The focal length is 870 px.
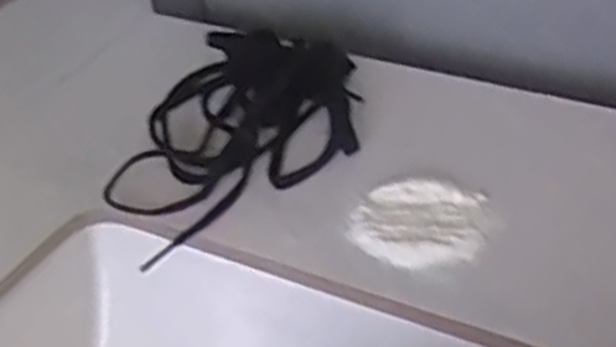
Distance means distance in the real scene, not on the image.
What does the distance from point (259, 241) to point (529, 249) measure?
0.125m

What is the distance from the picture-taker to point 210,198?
43.2 cm

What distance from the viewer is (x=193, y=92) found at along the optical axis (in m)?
0.483

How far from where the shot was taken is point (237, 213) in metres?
0.424

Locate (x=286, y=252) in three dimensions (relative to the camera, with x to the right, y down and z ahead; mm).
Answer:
(-10, 37, 409)

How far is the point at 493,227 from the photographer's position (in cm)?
40.5

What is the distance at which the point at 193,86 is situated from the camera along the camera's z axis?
484 mm

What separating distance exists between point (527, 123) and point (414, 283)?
12.6cm

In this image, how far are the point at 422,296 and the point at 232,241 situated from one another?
0.312 feet

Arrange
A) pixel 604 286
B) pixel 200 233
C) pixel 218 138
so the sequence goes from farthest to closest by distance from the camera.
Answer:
pixel 218 138 → pixel 200 233 → pixel 604 286

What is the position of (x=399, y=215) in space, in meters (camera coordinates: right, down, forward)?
(0.044, 0.020, 0.414)

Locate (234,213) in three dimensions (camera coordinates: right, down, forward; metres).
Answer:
(-0.035, 0.019, 0.424)

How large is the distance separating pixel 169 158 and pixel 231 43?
0.345ft

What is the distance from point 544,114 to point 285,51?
0.159 metres

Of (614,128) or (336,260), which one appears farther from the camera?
(614,128)

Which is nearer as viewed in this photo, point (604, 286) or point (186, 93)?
point (604, 286)

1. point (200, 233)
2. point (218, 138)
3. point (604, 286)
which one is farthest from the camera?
point (218, 138)

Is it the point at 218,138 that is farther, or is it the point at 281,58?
the point at 281,58

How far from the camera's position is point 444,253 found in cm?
39.2

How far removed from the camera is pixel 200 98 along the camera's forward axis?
48.0 cm

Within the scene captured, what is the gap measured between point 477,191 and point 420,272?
0.062m

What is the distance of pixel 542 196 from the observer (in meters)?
0.417

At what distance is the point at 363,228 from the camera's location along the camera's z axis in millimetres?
411
